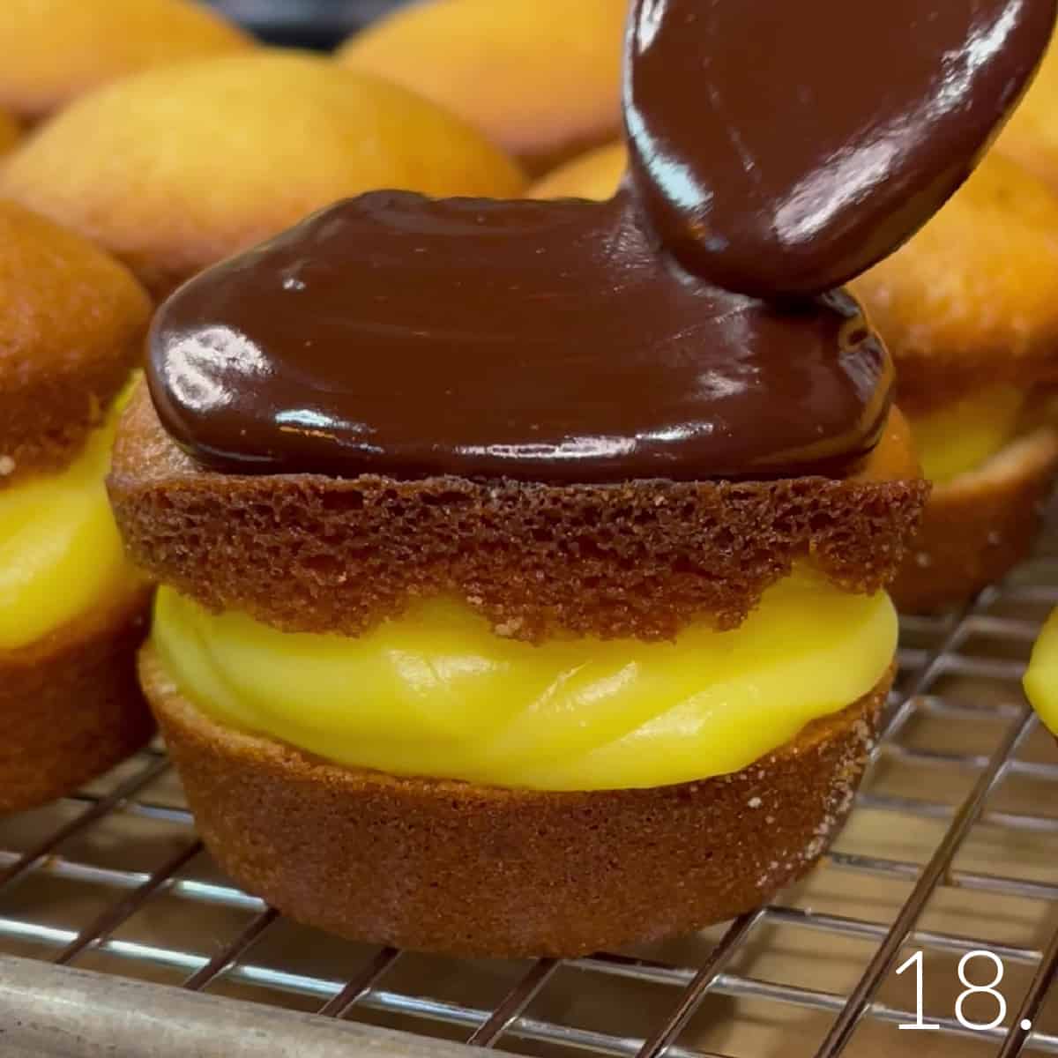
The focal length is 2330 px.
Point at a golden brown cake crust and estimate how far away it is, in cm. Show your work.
Position in the image: (496, 540)
Opposite edges: (122, 527), (903, 552)
Apparent span = √((903 - 122)² + (552 - 527)²) = 781 px
Physical span ≈ 6.8 cm
Distance = focal length · physical span / apparent span = 2330 · 6.8 / 781 = 20.3 cm
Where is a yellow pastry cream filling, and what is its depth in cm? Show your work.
Position in the image: (533, 689)
Opposite edges: (179, 689), (882, 673)
Apparent span = √((882 - 179)² + (689 - 673)²) = 703 px
Physical span ≈ 6.3 cm
Distance = focal length · physical span / apparent span = 2330 · 6.3 / 703 = 20.9 cm
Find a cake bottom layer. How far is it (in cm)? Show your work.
Position in the image: (510, 841)
Opposite edges: (197, 825), (827, 841)
Apparent span = √((827 - 197)² + (841 - 825)²) = 630 px
Physical span ≈ 5.9 cm
Distance = focal length · physical span / apparent span = 2330 · 5.9 / 630 = 21.8 cm
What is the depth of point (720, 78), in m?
0.21
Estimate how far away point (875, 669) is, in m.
0.22
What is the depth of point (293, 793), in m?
0.21
